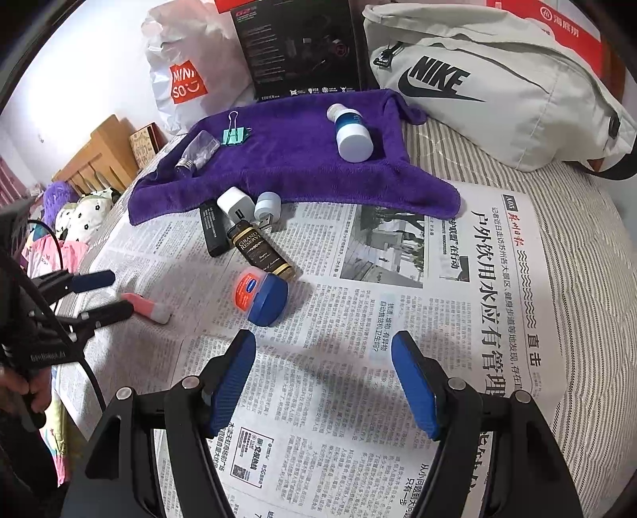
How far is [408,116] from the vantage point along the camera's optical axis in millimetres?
277

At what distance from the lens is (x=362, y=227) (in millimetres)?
198

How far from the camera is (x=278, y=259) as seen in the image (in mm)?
183

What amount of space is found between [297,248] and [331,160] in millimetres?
118

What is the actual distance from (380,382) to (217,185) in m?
0.227

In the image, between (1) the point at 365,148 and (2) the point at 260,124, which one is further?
(2) the point at 260,124

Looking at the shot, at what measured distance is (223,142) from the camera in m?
0.319

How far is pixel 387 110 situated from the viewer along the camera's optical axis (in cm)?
24.7

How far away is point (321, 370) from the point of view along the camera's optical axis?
0.138 metres

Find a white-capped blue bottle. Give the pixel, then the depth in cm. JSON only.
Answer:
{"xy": [350, 133], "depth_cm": 21.4}

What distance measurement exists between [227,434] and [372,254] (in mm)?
166

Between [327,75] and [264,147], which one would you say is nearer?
[264,147]

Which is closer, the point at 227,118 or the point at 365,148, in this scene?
the point at 365,148

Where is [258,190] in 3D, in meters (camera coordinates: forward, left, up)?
(0.215, 0.062, 0.075)

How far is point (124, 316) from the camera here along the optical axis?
0.498 feet

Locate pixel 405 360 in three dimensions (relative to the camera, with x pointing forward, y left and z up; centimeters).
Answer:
(9.4, -3.4, -3.7)

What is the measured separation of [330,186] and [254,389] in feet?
0.545

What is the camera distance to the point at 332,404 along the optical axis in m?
0.127
